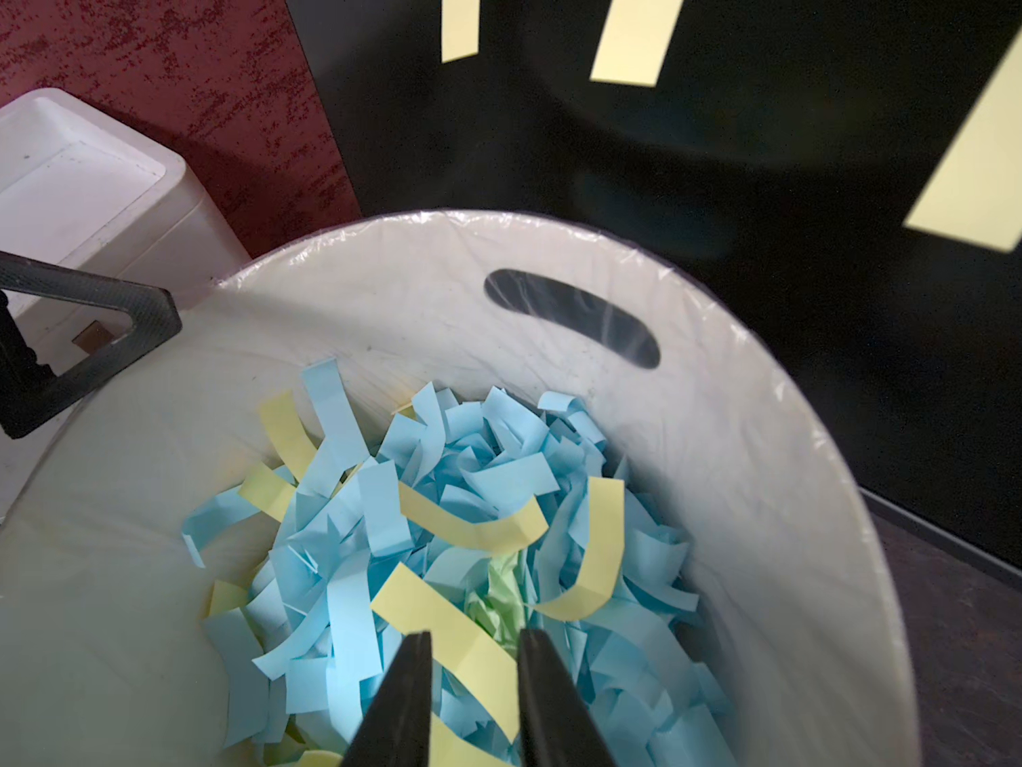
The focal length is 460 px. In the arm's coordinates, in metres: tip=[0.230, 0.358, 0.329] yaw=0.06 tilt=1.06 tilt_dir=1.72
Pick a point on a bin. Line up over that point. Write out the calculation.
Bin: at (80, 699)
Going straight down, the gripper lands at: (511, 688)
Offset right in the picture: about -0.151 m
Offset up in the picture: about -0.005 m
Picture right, in the arm's axes = (cos(yaw), sin(yaw)) = (cos(0.06), sin(0.06)) = (0.998, 0.060)
Picture up, in the arm's axes = (-sin(yaw), cos(yaw)) = (-0.060, 0.998)
Move = offset right * picture right + offset up * picture up = -0.151 * (0.998, 0.060) + (-0.005) * (-0.060, 0.998) = (-0.150, -0.014) m
Target = tip + move = (0.230, 0.358) + (-0.150, -0.014) = (0.080, 0.344) m
Distance to move = sqrt((-0.150)^2 + (-0.014)^2) = 0.151 m
Lined up before the move (within 0.02 m)? 0.151 >= 0.02, so no
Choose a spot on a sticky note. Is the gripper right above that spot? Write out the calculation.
Sticky note: at (411, 605)
Going straight down, the gripper lands at: (511, 688)
Offset right in the picture: about -0.037 m
Offset up in the picture: about 0.025 m
Picture right, in the arm's axes = (cos(yaw), sin(yaw)) = (cos(0.06), sin(0.06)) = (0.998, 0.060)
Picture up, in the arm's axes = (-sin(yaw), cos(yaw)) = (-0.060, 0.998)
Move = offset right * picture right + offset up * picture up = -0.037 * (0.998, 0.060) + 0.025 * (-0.060, 0.998) = (-0.038, 0.023) m
Target = tip + move = (0.230, 0.358) + (-0.038, 0.023) = (0.192, 0.381) m
Distance to move = sqrt((-0.038)^2 + 0.023^2) = 0.044 m
Lined up (within 0.02 m)? 0.044 >= 0.02, so no
